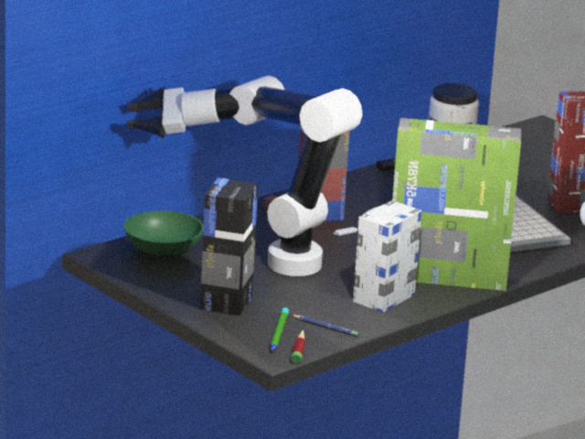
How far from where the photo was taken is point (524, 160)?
4212mm

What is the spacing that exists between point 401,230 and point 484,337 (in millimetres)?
1981

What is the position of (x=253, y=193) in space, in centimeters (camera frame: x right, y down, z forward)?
(-6.1, -4.1, 350.1)

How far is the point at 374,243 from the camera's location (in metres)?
3.541

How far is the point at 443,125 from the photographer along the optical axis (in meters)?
3.608

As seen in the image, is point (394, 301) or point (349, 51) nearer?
point (394, 301)

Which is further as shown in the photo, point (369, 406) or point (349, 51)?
point (369, 406)

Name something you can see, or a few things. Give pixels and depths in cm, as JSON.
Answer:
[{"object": "marker", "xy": [298, 348], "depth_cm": 340.3}, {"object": "pen", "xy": [279, 329], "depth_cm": 347.4}]

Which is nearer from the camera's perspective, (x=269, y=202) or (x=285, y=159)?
(x=269, y=202)

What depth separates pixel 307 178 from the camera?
3611mm

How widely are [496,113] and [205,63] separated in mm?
3034

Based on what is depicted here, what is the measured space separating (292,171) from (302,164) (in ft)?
2.089

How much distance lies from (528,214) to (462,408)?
128.6 cm

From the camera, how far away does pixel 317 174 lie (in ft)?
11.829

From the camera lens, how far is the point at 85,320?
4015 millimetres

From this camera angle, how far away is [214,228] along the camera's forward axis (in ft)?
11.440

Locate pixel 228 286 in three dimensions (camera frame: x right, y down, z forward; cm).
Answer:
(-10.2, 10.6, 352.0)

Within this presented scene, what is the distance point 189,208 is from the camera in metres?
4.095
